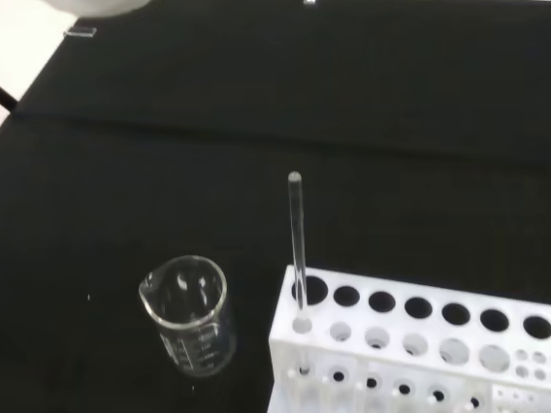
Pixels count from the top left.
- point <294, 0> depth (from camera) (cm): 92
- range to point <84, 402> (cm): 53
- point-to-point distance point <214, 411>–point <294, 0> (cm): 65
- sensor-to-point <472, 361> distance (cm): 44
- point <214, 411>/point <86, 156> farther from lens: point <86, 156>
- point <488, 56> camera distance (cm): 80
